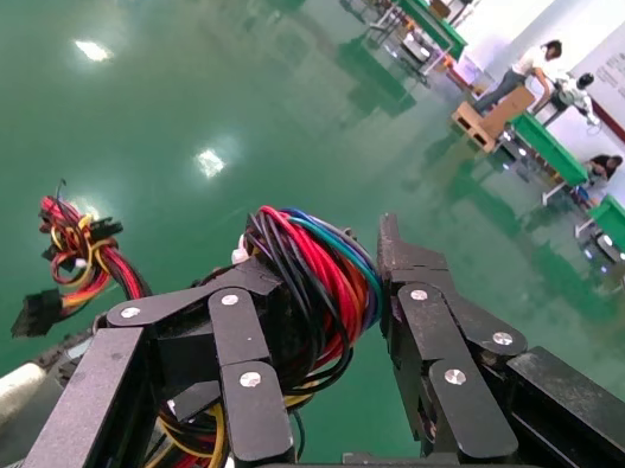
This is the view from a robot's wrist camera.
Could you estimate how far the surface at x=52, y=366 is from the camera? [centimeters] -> about 39.1 cm
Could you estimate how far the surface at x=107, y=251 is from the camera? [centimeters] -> about 35.2 cm
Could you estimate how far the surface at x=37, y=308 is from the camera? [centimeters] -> about 32.5 cm
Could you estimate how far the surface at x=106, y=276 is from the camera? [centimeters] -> about 35.6 cm
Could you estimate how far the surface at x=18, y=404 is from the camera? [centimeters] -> about 36.6 cm
